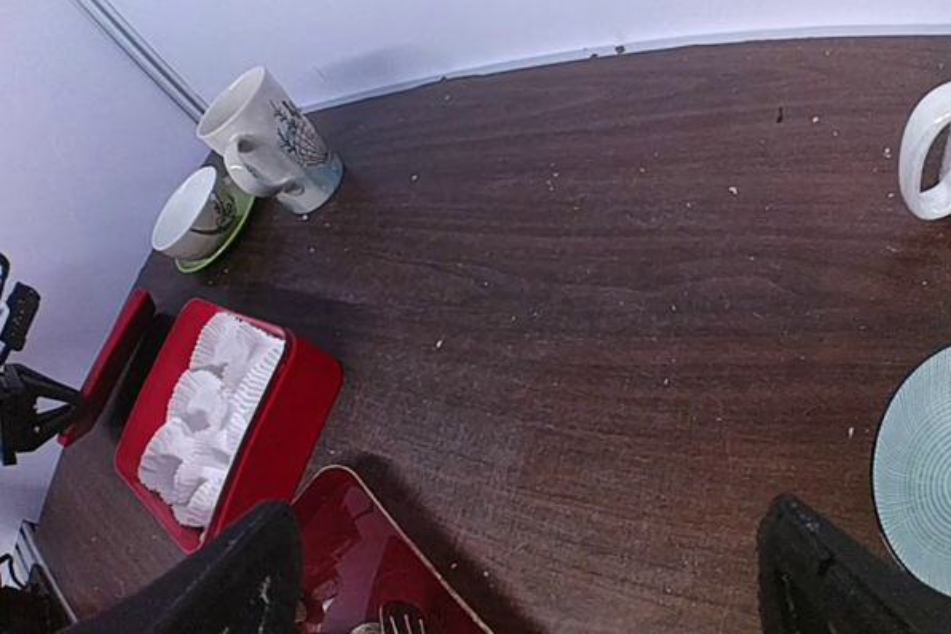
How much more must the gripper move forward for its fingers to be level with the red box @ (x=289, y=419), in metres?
0.205 meters
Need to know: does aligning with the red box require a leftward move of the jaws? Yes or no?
Yes
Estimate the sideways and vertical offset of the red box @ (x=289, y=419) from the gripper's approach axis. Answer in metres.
Left by 0.164 meters, then down by 0.163 meters
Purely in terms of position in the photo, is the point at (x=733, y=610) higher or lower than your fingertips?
Lower
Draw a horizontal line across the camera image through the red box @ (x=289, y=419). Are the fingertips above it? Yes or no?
No
